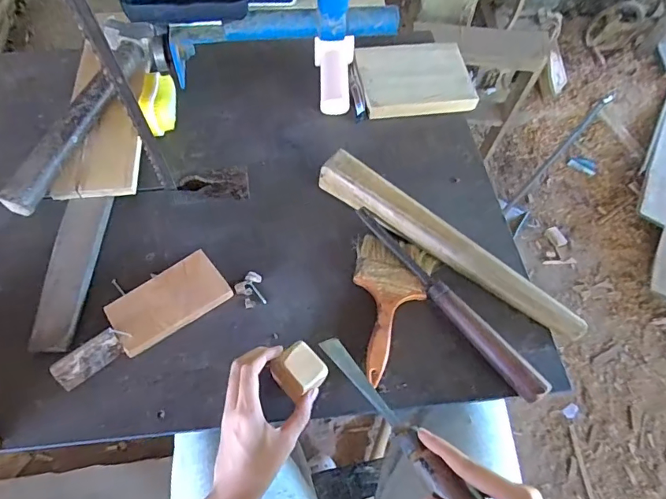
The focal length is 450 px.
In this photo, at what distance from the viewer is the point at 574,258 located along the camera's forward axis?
1.560m

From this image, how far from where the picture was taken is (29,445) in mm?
446

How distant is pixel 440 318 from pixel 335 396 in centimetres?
15.7

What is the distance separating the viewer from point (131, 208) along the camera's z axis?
0.587 meters

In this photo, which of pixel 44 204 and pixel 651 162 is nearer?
pixel 44 204

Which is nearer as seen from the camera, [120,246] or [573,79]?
[120,246]

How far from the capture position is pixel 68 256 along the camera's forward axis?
20.86 inches

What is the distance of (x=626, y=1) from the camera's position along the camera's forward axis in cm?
184.8

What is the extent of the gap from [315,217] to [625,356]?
121.3 centimetres

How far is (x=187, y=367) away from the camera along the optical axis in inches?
19.43

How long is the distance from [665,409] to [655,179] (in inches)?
31.07

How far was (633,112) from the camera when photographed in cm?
185.6

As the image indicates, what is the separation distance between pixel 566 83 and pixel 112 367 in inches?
76.67

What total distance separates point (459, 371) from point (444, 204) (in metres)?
0.236

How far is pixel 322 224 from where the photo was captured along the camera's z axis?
0.603m

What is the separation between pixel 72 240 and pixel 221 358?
0.241 m

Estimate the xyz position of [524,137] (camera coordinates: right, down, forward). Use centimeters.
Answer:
(73.7, -43.5, 181.4)

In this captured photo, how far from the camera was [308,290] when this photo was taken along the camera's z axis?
0.561m

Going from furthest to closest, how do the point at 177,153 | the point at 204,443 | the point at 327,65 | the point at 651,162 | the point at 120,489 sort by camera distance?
the point at 651,162, the point at 120,489, the point at 327,65, the point at 177,153, the point at 204,443

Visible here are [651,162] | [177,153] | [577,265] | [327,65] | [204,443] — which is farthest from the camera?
[651,162]

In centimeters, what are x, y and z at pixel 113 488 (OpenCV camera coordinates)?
(-53.0, 57.5, 106.0)

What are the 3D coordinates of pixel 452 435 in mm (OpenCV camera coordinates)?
(138, 219, 543)

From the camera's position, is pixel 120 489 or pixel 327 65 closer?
pixel 327 65
